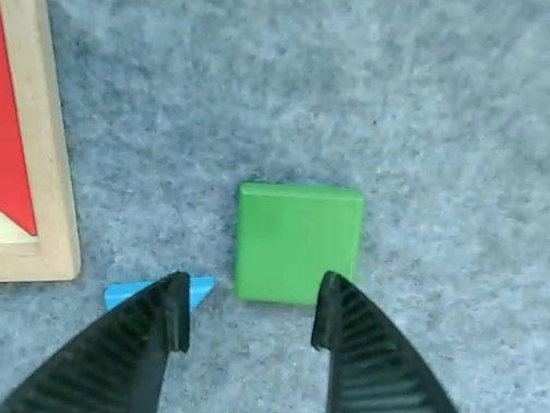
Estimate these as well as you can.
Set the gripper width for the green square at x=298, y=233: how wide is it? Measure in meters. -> About 0.035 meters, judging by the image.
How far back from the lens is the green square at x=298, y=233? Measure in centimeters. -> The depth is 14.1 centimeters.
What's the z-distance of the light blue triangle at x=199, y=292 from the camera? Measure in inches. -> 6.1 inches from the camera.
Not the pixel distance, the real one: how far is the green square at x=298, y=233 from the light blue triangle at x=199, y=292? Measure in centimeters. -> ~3.8 centimeters
